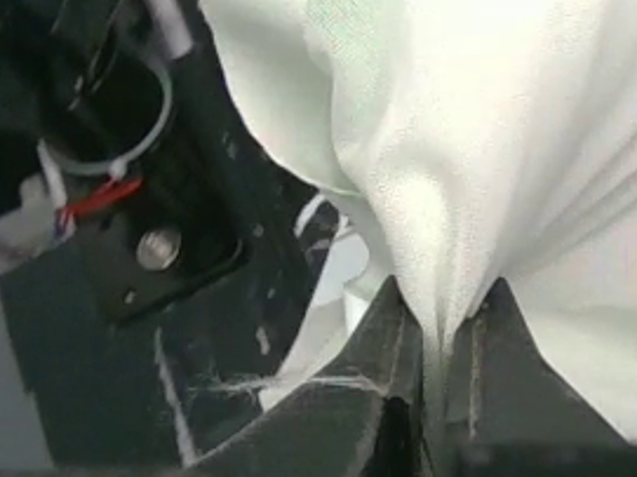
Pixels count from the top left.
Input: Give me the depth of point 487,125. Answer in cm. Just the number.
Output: 11.4
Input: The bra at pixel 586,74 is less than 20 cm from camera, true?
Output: Yep
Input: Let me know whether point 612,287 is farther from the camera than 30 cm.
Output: Nope
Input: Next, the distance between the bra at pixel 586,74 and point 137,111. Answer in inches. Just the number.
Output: 15.0
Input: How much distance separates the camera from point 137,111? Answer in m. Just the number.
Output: 0.479
